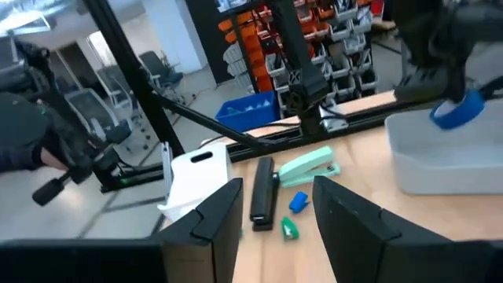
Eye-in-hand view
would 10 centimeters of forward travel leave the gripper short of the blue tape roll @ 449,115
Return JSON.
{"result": true}
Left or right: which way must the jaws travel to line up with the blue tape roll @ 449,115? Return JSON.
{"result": "right"}
